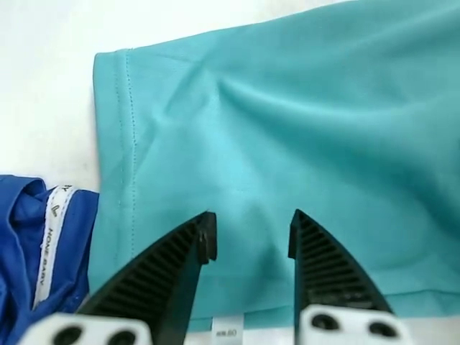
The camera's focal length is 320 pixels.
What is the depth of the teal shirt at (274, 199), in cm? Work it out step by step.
Real size ~ 15.9 cm
Edge pixels: (274, 20), (274, 326)
Apparent size = 326 - 20 = 306 px
Distance from the camera = focal length * real size / apparent size = 320 * 15.9 / 306 = 16.6 cm
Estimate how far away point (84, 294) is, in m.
0.161
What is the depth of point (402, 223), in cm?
14.5
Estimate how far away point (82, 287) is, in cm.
15.8
